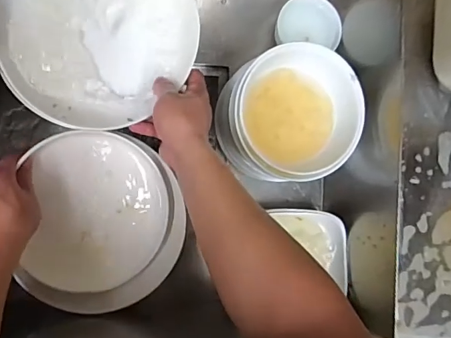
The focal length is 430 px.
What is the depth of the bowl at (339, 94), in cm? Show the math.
Edges: (297, 42), (297, 180)
Actual span ~ 19.8 cm
Span in the image = 180 - 42 = 138 px
Distance = focal length * actual span / span in the image = 430 * 19.8 / 138 = 61.7 cm
